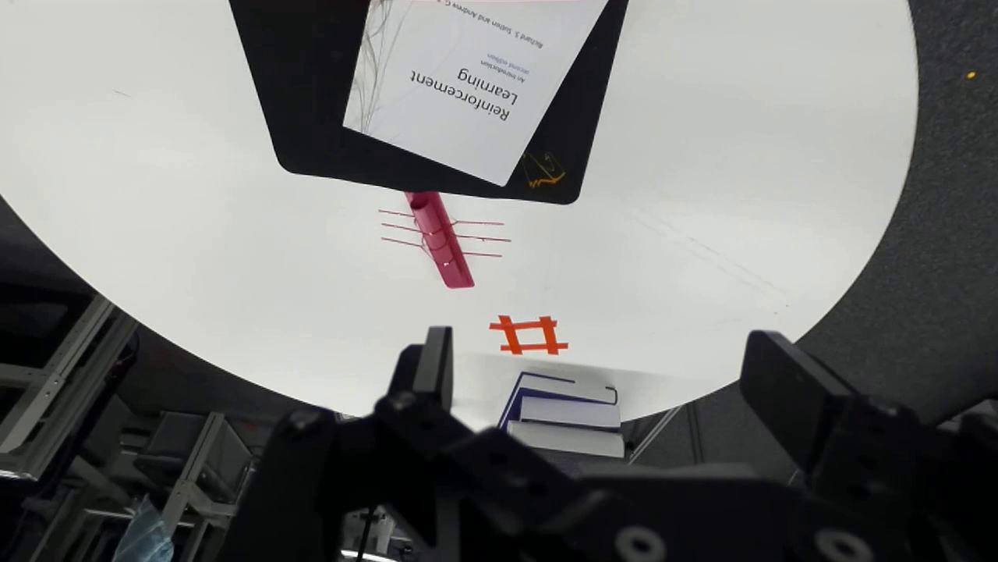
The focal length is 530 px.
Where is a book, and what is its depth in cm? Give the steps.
Position in the image: (552, 410)
Opposite edges: (521, 408), (619, 417)
Size in the image = √((619 − 521)² + (417 − 408)²) = 98 px
Physical size ≈ 18.5 cm
Distance = focal length × physical size ÷ size in the image = 530 × 18.5 ÷ 98 = 100.1 cm
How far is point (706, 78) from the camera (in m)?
0.529
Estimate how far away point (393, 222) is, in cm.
73.6
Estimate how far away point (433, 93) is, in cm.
52.5
